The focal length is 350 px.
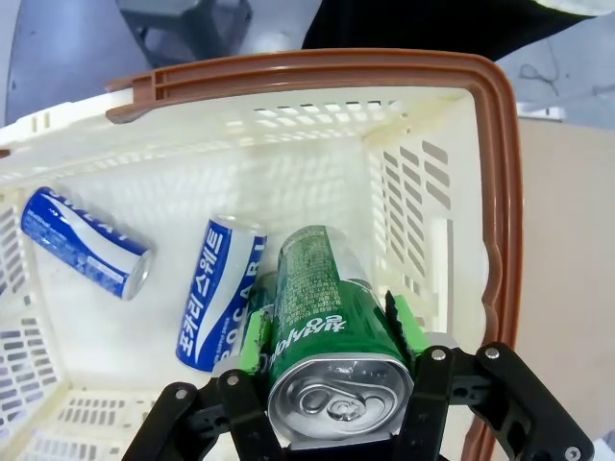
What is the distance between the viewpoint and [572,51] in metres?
1.076

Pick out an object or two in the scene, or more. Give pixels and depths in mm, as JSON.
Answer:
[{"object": "green can", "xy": [327, 307], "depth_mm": 127}]

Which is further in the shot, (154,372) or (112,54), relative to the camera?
(112,54)

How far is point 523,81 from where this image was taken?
1.082 metres

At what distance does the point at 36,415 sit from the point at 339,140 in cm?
41.0

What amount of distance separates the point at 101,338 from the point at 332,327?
314 millimetres

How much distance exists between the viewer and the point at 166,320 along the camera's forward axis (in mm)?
319

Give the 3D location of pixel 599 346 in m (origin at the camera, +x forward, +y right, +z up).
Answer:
(0.390, 0.456, -0.173)

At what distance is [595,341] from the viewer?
38.7 centimetres

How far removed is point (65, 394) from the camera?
0.974 feet

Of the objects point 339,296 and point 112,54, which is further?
point 112,54

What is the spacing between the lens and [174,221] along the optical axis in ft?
1.002

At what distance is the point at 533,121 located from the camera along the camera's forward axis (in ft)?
1.070

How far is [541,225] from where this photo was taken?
1.135 ft

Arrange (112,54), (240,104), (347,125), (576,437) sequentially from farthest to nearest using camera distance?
(112,54)
(347,125)
(240,104)
(576,437)

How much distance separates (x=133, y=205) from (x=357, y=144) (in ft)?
0.711

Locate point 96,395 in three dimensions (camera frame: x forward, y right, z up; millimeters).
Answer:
(306, -234, -175)

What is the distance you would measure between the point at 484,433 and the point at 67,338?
394mm
